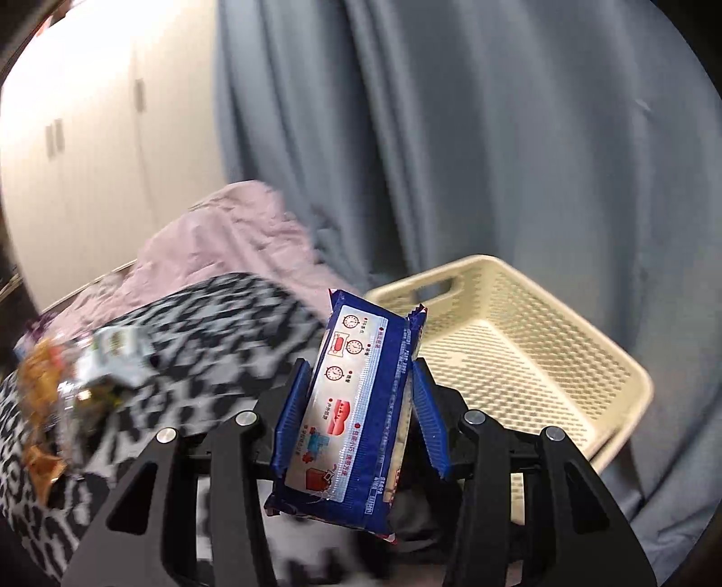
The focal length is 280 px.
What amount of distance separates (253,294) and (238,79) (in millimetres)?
1109

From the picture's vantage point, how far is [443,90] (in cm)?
24.9

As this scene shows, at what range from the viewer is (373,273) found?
47.6 centimetres

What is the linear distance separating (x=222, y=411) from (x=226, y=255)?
24.53 inches

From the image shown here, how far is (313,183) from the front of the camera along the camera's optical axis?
56.8cm

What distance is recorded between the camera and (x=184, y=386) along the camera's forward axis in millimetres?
200

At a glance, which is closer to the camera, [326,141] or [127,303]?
[326,141]

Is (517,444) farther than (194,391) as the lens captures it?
No

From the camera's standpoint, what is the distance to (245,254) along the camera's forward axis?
0.73 meters

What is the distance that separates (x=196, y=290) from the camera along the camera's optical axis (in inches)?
13.15

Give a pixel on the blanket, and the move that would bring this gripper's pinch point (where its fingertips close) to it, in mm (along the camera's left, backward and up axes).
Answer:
[203,352], offset (153, -108, -19)

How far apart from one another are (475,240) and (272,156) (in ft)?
2.30

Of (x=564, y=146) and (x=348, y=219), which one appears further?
(x=348, y=219)

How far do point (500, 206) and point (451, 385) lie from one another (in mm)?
244

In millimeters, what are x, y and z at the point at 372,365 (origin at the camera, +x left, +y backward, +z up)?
(-6, -112, -28)

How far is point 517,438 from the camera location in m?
0.07

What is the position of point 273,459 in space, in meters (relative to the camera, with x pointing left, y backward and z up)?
(0.023, -0.062, -0.043)

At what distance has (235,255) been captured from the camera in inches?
28.18

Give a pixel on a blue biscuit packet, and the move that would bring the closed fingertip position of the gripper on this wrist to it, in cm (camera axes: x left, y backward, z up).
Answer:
(357,407), offset (0.2, 3.0, -0.5)
